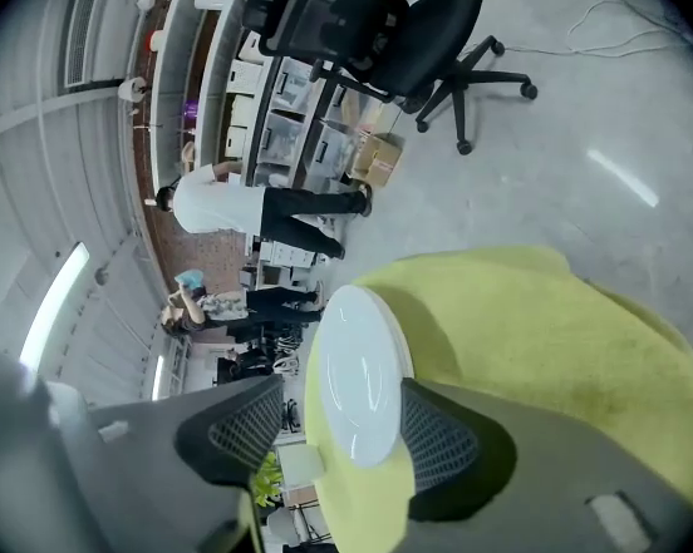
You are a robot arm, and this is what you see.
Work out how far pixel column 339, row 208 is from pixel column 315, row 139.
a. 1.2 ft
b. 0.7 ft
c. 3.5 ft
d. 2.1 ft
d
What's the depth to pixel column 339, row 208?
a. 4.5 ft
b. 8.3 ft
a
From the camera's point of view, is pixel column 426, row 246 or pixel column 315, row 139 farther away?
a. pixel column 426, row 246
b. pixel column 315, row 139
b
From where this photo was taken, how far away is pixel column 257, row 233?
a. 1.0 ft
b. 4.4 ft
c. 9.1 ft
d. 2.1 ft
b
Camera distance of pixel column 269, row 172?
a. 6.5 ft
b. 4.7 ft
c. 3.3 ft
b
